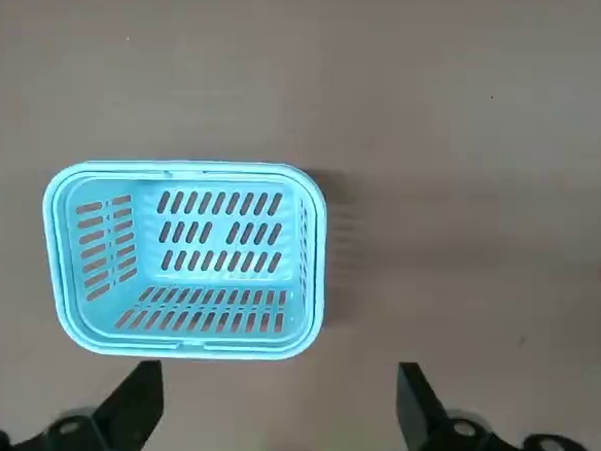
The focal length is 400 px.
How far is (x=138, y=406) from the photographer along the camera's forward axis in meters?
0.120

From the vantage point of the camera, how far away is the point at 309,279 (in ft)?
1.546

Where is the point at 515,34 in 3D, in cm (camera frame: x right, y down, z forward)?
(30.4, -27.0, 56.8)

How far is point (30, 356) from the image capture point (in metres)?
0.694

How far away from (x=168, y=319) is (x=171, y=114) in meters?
0.303

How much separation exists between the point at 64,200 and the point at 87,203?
0.143ft

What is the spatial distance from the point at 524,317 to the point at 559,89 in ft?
1.174

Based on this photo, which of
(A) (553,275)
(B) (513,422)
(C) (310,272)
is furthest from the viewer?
(B) (513,422)

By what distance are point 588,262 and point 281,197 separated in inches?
19.66

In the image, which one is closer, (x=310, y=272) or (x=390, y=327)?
(x=310, y=272)

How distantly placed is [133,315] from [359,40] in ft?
1.645

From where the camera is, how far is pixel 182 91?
0.599 m

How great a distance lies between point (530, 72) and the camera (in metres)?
0.576

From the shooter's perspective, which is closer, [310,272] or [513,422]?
[310,272]

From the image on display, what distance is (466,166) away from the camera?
60.5 centimetres

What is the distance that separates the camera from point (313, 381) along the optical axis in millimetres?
686

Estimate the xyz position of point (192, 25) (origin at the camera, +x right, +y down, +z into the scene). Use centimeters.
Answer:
(-15.4, -28.7, 58.1)

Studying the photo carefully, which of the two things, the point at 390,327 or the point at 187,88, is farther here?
the point at 390,327

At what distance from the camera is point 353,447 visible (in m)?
0.710

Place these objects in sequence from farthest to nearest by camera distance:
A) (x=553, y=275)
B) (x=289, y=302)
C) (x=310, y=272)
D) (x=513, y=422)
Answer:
(x=513, y=422) → (x=553, y=275) → (x=289, y=302) → (x=310, y=272)

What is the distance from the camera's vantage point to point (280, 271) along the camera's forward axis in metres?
0.646

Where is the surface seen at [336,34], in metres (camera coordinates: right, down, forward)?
(0.051, -0.272, 0.577)

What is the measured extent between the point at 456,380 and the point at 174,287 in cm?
50.2
